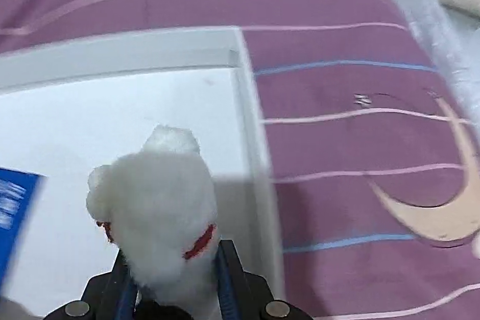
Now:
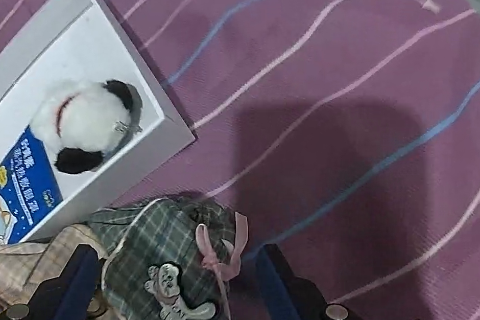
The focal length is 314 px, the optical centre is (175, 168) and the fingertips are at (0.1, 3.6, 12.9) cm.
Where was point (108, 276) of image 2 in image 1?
out of view
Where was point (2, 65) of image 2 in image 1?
[73, 51]
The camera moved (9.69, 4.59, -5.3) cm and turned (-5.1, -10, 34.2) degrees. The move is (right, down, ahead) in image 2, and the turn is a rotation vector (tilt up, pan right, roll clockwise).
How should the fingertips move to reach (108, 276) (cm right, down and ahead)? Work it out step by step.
Same point in image 1: out of view, so can't triangulate
Estimated depth ≈ 15.0 cm
Right of the camera ≈ -3.4 cm
Down from the camera ≈ 5.5 cm
From the fingertips = (right, down, depth) − fingertips = (-3.4, 5.5, 15.0) − (0.1, 3.6, 12.9) = (-3.5, 1.9, 2.1) cm
Is that point where the fingertips would close? no
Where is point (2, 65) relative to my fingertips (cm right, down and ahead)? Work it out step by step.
Same point in image 1: (73, 51)
Lens distortion: too large to triangulate
Estimated depth ≈ 27.2 cm
Right of the camera ≈ -17.6 cm
Down from the camera ≈ -10.5 cm
From the fingertips = (right, down, depth) − fingertips = (-17.6, -10.5, 27.2) − (0.1, 3.6, 12.9) = (-17.7, -14.1, 14.3) cm
Is that point where the fingertips would close? no
